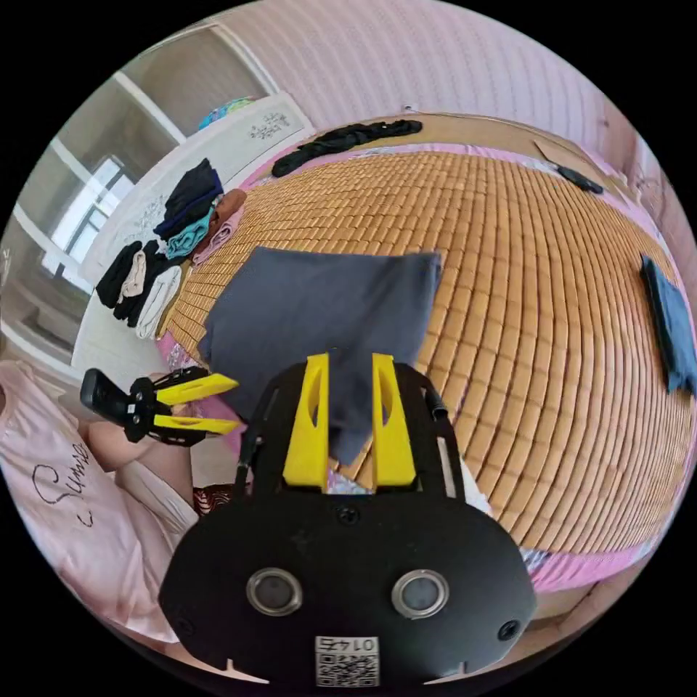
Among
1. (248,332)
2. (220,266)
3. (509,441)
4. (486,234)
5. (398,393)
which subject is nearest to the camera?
(398,393)

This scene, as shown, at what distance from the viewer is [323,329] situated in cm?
27.5

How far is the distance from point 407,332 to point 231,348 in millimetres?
305

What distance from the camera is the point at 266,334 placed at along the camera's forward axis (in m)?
0.315

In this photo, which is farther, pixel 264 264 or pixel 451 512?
pixel 264 264

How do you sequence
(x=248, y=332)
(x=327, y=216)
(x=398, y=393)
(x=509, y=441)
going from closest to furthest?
(x=398, y=393), (x=509, y=441), (x=248, y=332), (x=327, y=216)

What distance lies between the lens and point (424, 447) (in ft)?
0.219

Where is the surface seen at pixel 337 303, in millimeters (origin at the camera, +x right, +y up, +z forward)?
(-17, 76, 282)

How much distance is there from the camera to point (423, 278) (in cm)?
22.3

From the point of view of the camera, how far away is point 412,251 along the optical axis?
284 mm

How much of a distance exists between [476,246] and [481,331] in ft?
0.482

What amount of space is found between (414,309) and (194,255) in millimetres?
856

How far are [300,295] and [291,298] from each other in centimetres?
1.7

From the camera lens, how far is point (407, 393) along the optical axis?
0.089 metres

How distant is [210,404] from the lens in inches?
12.81

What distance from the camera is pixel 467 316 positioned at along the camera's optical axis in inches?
8.55

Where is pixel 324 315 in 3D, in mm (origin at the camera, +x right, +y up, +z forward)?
(-36, 59, 283)

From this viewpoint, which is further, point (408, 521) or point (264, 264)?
point (264, 264)

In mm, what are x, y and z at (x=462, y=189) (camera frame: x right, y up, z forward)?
(232, 343, 296)

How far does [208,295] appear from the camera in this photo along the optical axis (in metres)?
0.476

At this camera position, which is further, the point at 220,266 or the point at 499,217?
the point at 220,266

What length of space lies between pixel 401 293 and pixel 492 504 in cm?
25.4

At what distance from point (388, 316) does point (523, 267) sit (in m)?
0.218
